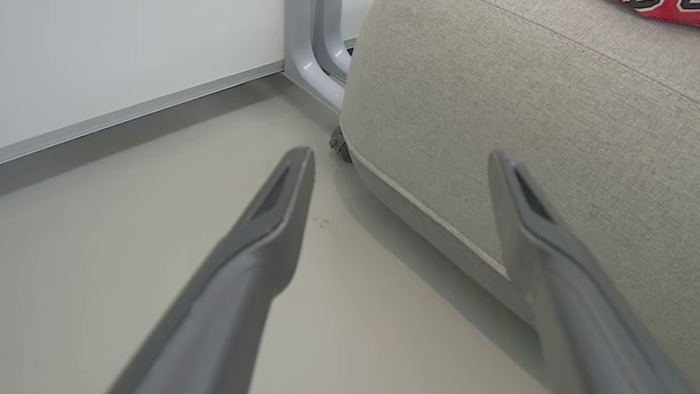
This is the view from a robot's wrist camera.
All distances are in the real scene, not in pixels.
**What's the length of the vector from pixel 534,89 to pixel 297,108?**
About 18.3 in apart.

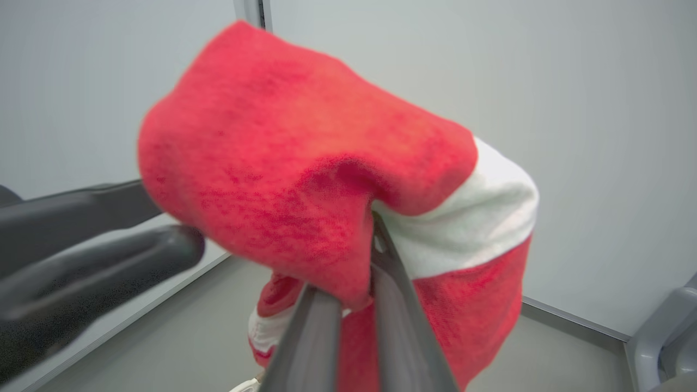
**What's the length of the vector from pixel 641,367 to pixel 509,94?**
About 22.0 in apart.

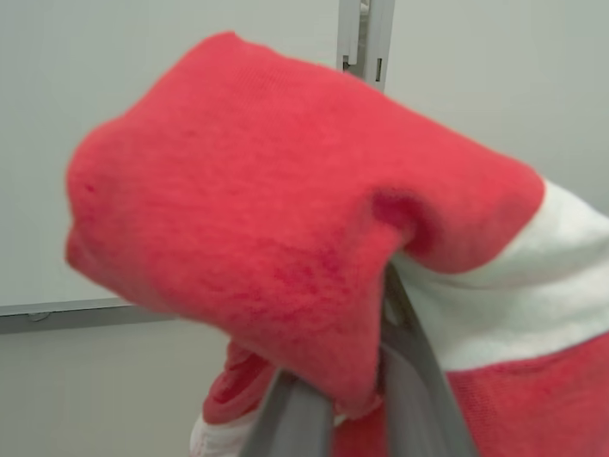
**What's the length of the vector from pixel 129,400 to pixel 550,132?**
About 33.6 in apart.

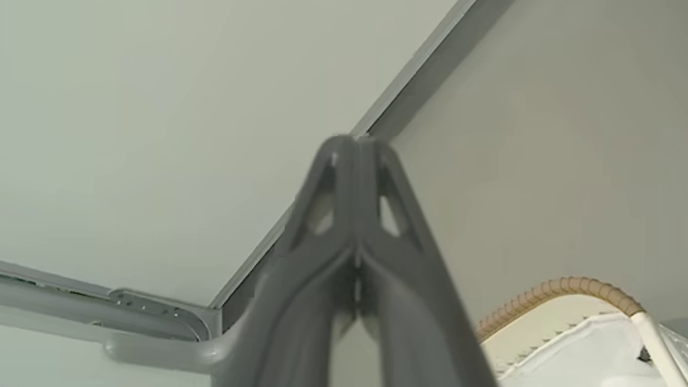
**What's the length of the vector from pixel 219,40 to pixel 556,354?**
About 19.0 in apart.

